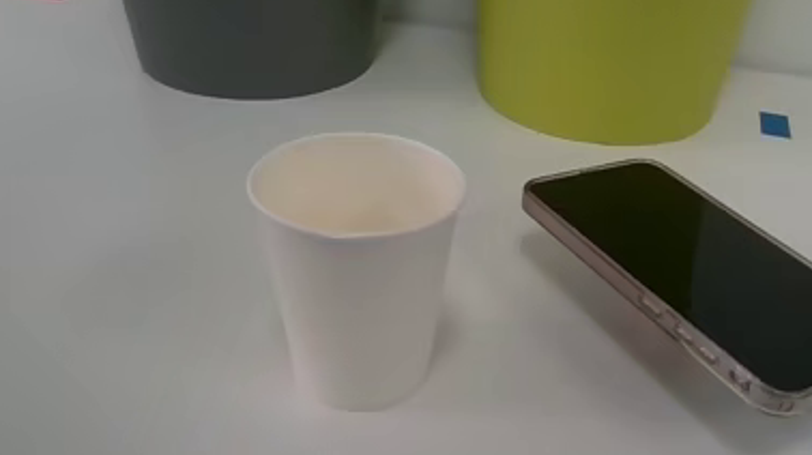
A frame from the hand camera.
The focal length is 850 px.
How long would the small white paper cup be if I held it up to a ruler? I need it in centimeters. A rough figure will do.
about 10 centimetres

Set the gripper width for the small white paper cup: how wide is it? I need it in centimeters. A rough figure will do.
about 6 centimetres

Where along the depth axis is the phone, counting from the camera? I need it in centimeters. A rough figure will do.
about 31 centimetres

How far away does the small white paper cup sit from the point where this was shot? I need it in centimeters. A rough figure will do.
about 26 centimetres

